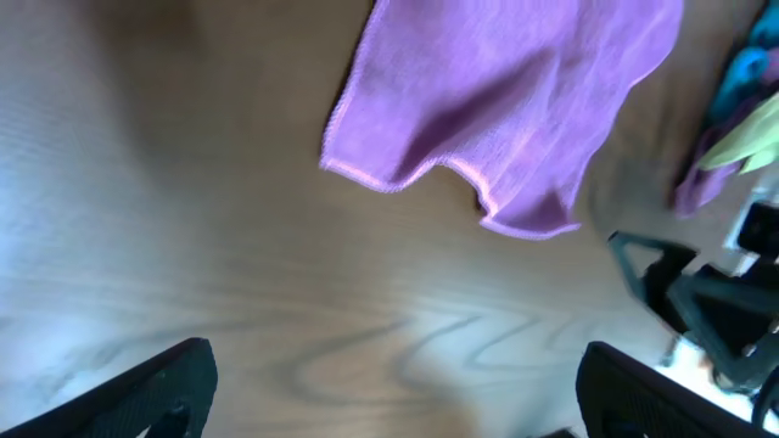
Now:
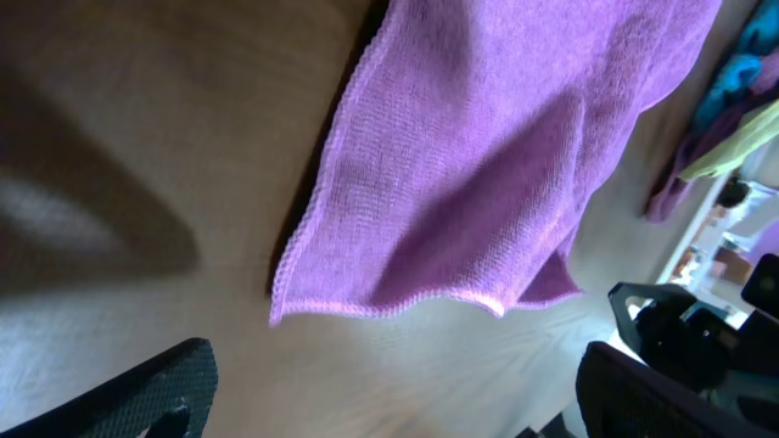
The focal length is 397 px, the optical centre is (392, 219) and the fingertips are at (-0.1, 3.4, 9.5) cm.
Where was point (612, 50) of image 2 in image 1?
[581, 18]
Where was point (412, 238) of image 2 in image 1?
[420, 136]
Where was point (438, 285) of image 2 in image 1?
[440, 155]
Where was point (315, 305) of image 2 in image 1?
[351, 170]
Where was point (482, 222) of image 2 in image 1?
[472, 125]
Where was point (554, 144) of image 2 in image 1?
[530, 80]
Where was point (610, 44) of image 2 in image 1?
[579, 13]
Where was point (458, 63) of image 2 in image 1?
[447, 10]
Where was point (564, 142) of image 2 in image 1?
[538, 79]
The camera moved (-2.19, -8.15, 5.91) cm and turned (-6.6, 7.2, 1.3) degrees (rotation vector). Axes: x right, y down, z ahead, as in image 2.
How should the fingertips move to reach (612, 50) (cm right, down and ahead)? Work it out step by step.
Same point in image 1: (581, 18)
Lens distortion: small
Corrected for the turn = (581, 18) rotated by (6.6, -7.2, -1.3) degrees = (528, -35)
Shift in y = -35 − 50 = -85 px
Pixels from centre = -35 − 219 = -254 px
Depth = (focal length × move down − pixels from centre × move ahead) ÷ shift = (397 × (-8.15) − (-254) × 5.91) ÷ (-85) = (-3235.55 − (-1501.14)) ÷ (-85) = -1734.41 ÷ (-85) = 20.4 cm
Right of the camera ≈ 11.4 cm
Down from the camera ≈ -8.9 cm
Offset = (right, down, depth) − fingertips = (11.4, -8.9, 20.4) − (-0.1, 3.4, 9.5) = (11.5, -12.3, 10.9) cm
Would closing now pinch that exact spot? no
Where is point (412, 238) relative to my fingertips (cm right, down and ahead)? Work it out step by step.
Same point in image 1: (420, 136)
Lens distortion: small
Corrected for the turn = (420, 136) rotated by (6.6, -7.2, -1.3) degrees = (368, 87)
Shift in y = 87 − 238 = -151 px
Pixels from centre = 87 − 219 = -132 px
Depth = (focal length × move down − pixels from centre × move ahead) ÷ shift = (397 × (-8.15) − (-132) × 5.91) ÷ (-151) = (-3235.55 − (-780.12)) ÷ (-151) = -2455.43 ÷ (-151) = 16.3 cm
Right of the camera = (x − centre x) × depth ÷ focal length = (412 − 392) × 16.3 ÷ 397 = 0.8 cm
Down from the camera = (y − centre y) × depth ÷ focal length = (238 − 219) × 16.3 ÷ 397 = 0.8 cm
Offset = (right, down, depth) − fingertips = (0.8, 0.8, 16.3) − (-0.1, 3.4, 9.5) = (0.9, -2.6, 6.8) cm
Would closing now pinch that exact spot? no
